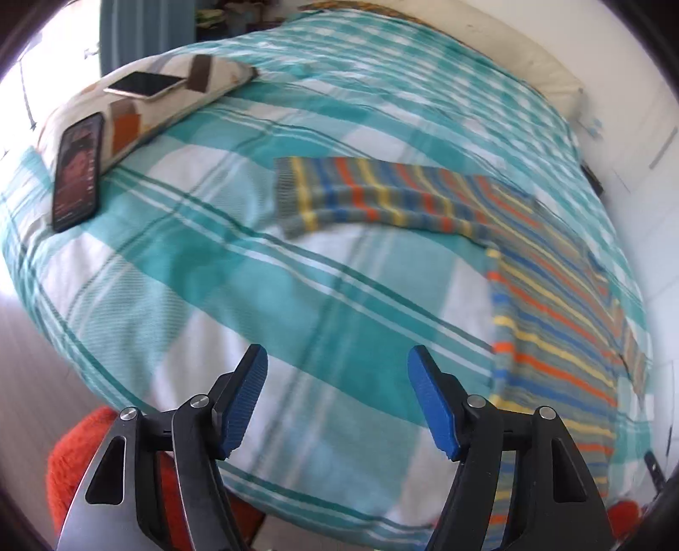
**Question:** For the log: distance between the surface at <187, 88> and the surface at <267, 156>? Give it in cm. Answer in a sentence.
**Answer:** The distance of the surface at <187, 88> from the surface at <267, 156> is about 20.5 cm.

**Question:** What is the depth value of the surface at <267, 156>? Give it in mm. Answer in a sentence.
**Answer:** Looking through the camera, the surface at <267, 156> is about 264 mm away.

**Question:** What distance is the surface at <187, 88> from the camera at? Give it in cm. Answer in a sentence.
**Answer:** From the viewpoint of this photo, the surface at <187, 88> is 26.3 cm away.

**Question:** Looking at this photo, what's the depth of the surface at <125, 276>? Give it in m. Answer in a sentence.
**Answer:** The surface at <125, 276> has a depth from the camera of 0.151 m.

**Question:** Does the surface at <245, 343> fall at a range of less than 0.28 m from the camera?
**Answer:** Yes

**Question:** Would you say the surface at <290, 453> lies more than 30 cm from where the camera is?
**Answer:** No

